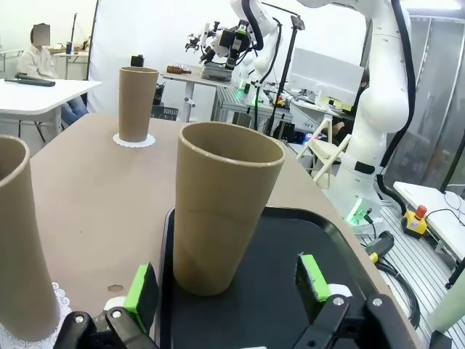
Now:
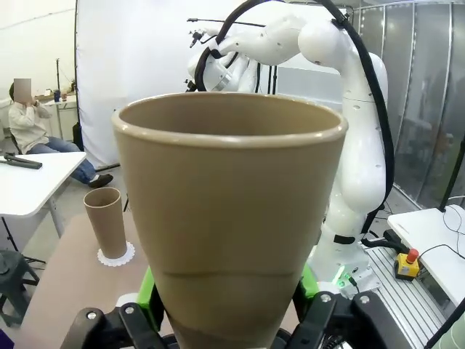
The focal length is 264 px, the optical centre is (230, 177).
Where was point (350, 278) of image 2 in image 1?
[365, 215]
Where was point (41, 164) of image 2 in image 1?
[53, 83]
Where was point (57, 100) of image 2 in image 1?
[68, 52]
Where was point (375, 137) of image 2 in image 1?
[400, 68]
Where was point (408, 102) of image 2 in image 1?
hidden
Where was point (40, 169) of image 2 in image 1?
[52, 86]
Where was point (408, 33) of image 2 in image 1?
[421, 46]
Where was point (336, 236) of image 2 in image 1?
[358, 163]
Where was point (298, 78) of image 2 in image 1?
[312, 61]
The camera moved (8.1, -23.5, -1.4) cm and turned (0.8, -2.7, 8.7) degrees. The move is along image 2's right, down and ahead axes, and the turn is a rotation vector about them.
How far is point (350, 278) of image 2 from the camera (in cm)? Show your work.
In image 1: (365, 215)
Lens distortion: too large to triangulate
Depth by eye ≈ 67.4 cm
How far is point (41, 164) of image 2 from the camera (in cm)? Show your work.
In image 1: (53, 83)
Lens distortion: too large to triangulate
Depth by eye ≈ 102.4 cm
